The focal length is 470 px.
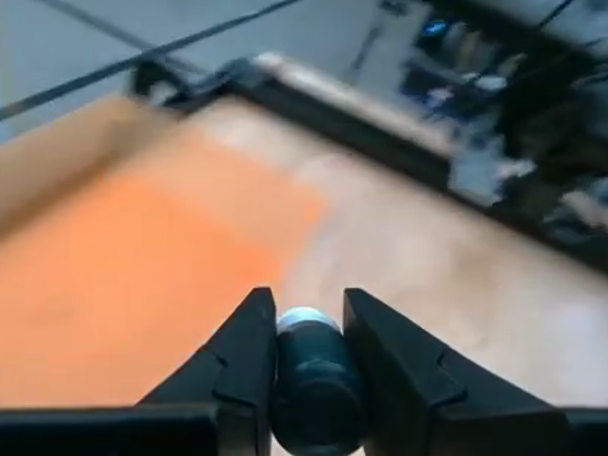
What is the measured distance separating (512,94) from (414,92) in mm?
2454

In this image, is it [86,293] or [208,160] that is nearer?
[86,293]

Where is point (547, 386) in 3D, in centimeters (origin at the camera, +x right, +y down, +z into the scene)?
(18.0, 11.8, 36.8)

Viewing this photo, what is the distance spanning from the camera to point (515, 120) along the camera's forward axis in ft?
2.118

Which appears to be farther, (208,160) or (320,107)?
(320,107)

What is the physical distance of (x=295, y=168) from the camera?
477 millimetres

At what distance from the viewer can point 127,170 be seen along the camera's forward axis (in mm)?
379

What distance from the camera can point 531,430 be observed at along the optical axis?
0.041m

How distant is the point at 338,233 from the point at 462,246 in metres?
0.134

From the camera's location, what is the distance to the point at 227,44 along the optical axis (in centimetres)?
280.3

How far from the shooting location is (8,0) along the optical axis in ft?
7.756

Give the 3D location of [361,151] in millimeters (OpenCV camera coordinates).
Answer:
(63, -86, 538)

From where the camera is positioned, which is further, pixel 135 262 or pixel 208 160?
pixel 208 160

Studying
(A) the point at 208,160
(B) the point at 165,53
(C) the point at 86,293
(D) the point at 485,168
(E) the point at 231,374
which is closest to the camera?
(E) the point at 231,374

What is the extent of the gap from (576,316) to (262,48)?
9.061ft

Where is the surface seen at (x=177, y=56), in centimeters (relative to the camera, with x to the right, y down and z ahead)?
(-68.3, -92.5, 248.6)

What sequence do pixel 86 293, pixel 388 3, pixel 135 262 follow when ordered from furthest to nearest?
pixel 388 3 > pixel 135 262 > pixel 86 293

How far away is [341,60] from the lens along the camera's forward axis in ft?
10.352

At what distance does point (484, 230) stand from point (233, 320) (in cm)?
46.8

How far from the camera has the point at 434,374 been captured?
2.69 inches

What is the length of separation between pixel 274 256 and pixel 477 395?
313mm

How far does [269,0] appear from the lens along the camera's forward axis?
3.709 meters

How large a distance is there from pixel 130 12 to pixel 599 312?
2947mm
